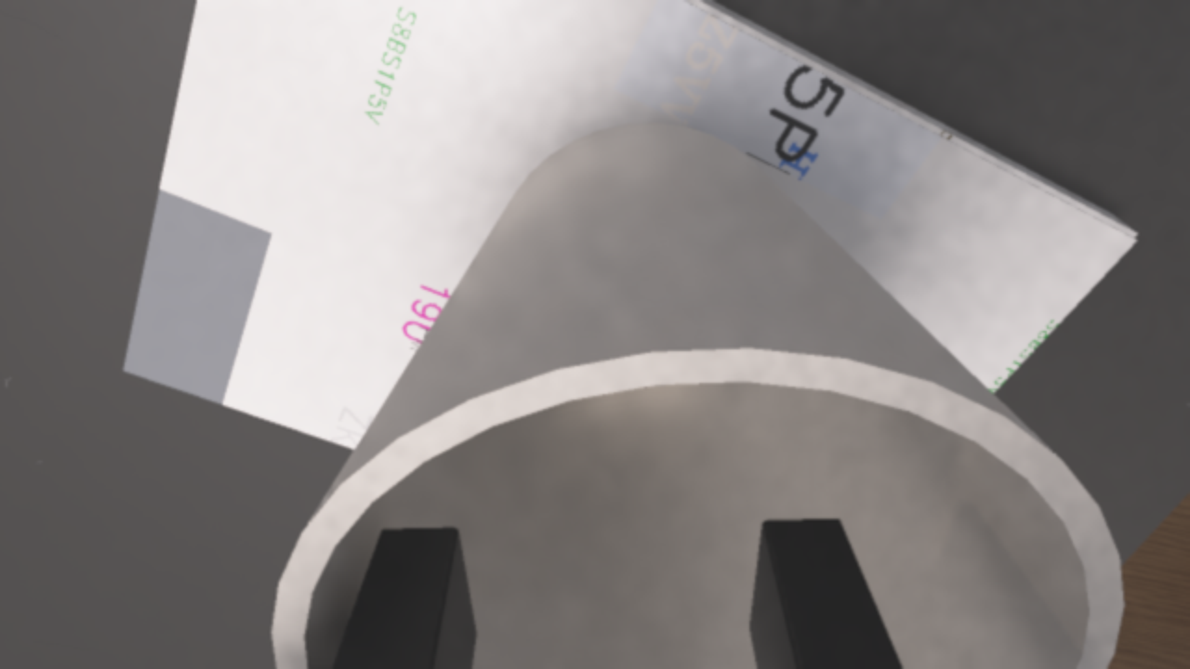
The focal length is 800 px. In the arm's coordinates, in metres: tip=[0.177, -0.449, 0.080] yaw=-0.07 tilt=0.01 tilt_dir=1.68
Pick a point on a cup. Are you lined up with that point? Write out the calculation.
Cup: pixel (700, 467)
Spot straight below the gripper: (604, 275)
Error right in the picture ≈ 0.017 m
Error up in the picture ≈ -0.029 m
Picture right, in the arm's axes = (cos(yaw), sin(yaw)) = (cos(-0.07), sin(-0.07)) = (0.998, -0.070)
Picture up, in the arm's axes = (-sin(yaw), cos(yaw)) = (0.070, 0.998)
Move = error right × picture right + error up × picture up = 0.017 × (0.998, -0.070) + (-0.029) × (0.070, 0.998) = (0.015, -0.030) m
Goal = tip + move = (0.177, -0.449) + (0.015, -0.030) = (0.192, -0.479) m
Length of the move = √(0.015² + (-0.030)²) = 0.034 m
Lined up (within 0.02 m)? 0.034 ≥ 0.02, so no
